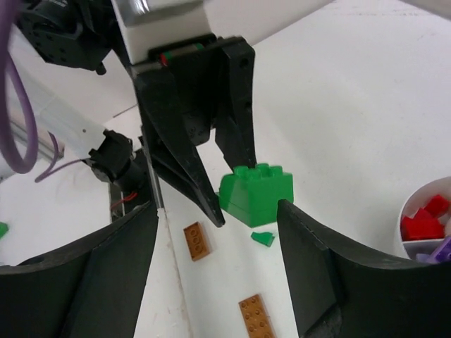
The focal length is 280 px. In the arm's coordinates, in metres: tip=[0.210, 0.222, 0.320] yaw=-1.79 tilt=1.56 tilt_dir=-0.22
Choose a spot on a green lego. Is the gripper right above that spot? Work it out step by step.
Green lego: at (251, 193)
Where the gripper would land: (298, 318)
Gap right in the image ≈ 0.015 m, ignoring height (the point only appears left of the landing spot because of the viewpoint)
Gap up in the image ≈ 0.016 m
Image right, in the arm's axes = (cos(yaw), sin(yaw)) = (cos(-1.79), sin(-1.79)) = (-0.217, -0.976)
Image up, in the arm's axes = (-sin(yaw), cos(yaw)) = (0.976, -0.217)
Move = gap right × image right + gap up × image up = 0.015 × (-0.217, -0.976) + 0.016 × (0.976, -0.217) = (0.012, -0.018) m
Goal = tip + move = (0.210, 0.222) + (0.012, -0.018) = (0.222, 0.204) m
Distance to move = √(0.012² + (-0.018)²) = 0.022 m
Lined up (within 0.02 m)? 0.022 ≥ 0.02, so no
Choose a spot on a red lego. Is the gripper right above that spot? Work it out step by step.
Red lego: at (437, 207)
Where the gripper would land: (298, 318)
Gap right in the image ≈ 0.192 m
Gap up in the image ≈ 0.092 m
Image right, in the arm's axes = (cos(yaw), sin(yaw)) = (cos(-1.79), sin(-1.79)) = (-0.217, -0.976)
Image up, in the arm's axes = (-sin(yaw), cos(yaw)) = (0.976, -0.217)
Move = gap right × image right + gap up × image up = 0.192 × (-0.217, -0.976) + 0.092 × (0.976, -0.217) = (0.048, -0.207) m
Goal = tip + move = (0.210, 0.222) + (0.048, -0.207) = (0.258, 0.015) m
Distance to move = √(0.048² + (-0.207)²) = 0.212 m
Lined up (within 0.02 m)? 0.212 ≥ 0.02, so no
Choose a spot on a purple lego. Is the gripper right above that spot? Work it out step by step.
Purple lego: at (440, 255)
Where the gripper would land: (298, 318)
Gap right in the image ≈ 0.150 m
Gap up in the image ≈ 0.017 m
Image right, in the arm's axes = (cos(yaw), sin(yaw)) = (cos(-1.79), sin(-1.79)) = (-0.217, -0.976)
Image up, in the arm's axes = (-sin(yaw), cos(yaw)) = (0.976, -0.217)
Move = gap right × image right + gap up × image up = 0.150 × (-0.217, -0.976) + 0.017 × (0.976, -0.217) = (-0.016, -0.150) m
Goal = tip + move = (0.210, 0.222) + (-0.016, -0.150) = (0.194, 0.072) m
Distance to move = √((-0.016)² + (-0.150)²) = 0.151 m
Lined up (within 0.02 m)? 0.151 ≥ 0.02, so no
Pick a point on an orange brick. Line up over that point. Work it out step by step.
Orange brick: at (198, 246)
Where the gripper would land: (298, 318)
Gap right in the image ≈ -0.149 m
Gap up in the image ≈ 0.123 m
Image right, in the arm's axes = (cos(yaw), sin(yaw)) = (cos(-1.79), sin(-1.79)) = (-0.217, -0.976)
Image up, in the arm's axes = (-sin(yaw), cos(yaw)) = (0.976, -0.217)
Move = gap right × image right + gap up × image up = -0.149 × (-0.217, -0.976) + 0.123 × (0.976, -0.217) = (0.152, 0.119) m
Goal = tip + move = (0.210, 0.222) + (0.152, 0.119) = (0.362, 0.341) m
Distance to move = √(0.152² + 0.119²) = 0.193 m
Lined up to begin with (within 0.02 m)? 0.193 ≥ 0.02, so no
